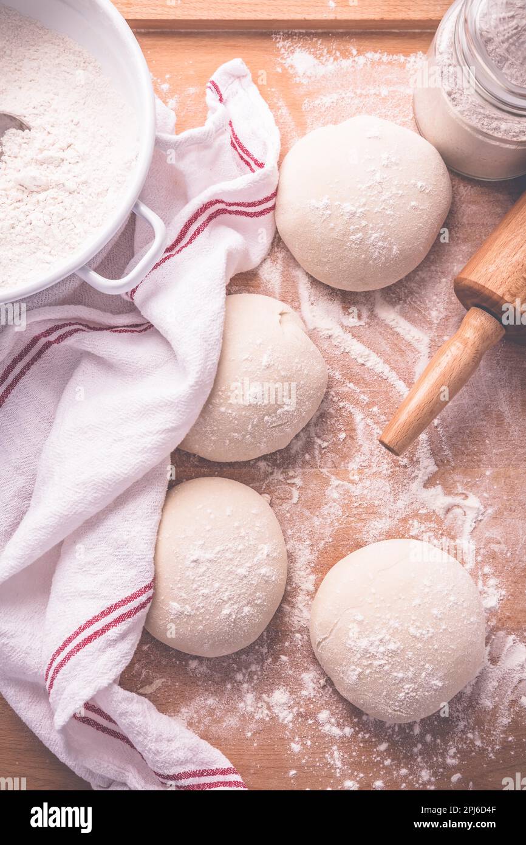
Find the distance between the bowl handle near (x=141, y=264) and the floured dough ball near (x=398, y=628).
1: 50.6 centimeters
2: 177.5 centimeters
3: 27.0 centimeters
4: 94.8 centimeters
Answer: 3: 27.0 centimeters
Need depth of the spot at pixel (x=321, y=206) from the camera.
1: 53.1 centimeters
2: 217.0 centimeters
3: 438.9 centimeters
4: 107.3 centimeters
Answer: 1: 53.1 centimeters
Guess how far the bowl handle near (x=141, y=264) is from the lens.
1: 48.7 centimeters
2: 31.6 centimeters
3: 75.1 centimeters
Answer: 1: 48.7 centimeters
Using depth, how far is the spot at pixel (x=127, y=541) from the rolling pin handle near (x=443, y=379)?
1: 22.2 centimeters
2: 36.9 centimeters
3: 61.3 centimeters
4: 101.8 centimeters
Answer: 1: 22.2 centimeters
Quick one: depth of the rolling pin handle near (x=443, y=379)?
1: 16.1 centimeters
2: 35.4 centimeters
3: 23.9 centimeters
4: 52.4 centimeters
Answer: 4: 52.4 centimeters
